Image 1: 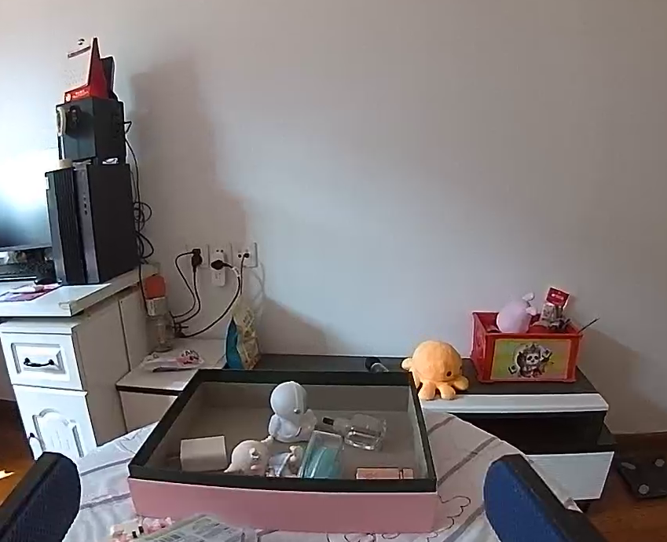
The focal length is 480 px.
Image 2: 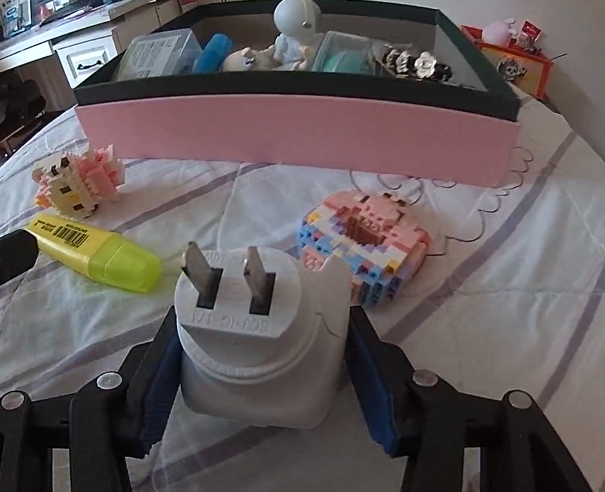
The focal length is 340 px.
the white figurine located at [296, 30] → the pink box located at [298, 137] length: 0.5 feet
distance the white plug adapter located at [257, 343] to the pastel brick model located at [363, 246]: 0.2 feet
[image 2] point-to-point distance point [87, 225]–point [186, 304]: 0.3 feet
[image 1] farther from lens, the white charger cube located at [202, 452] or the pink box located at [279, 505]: The white charger cube
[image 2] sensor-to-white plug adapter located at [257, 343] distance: 0.3 feet
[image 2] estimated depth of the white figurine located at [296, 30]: 0.8 feet
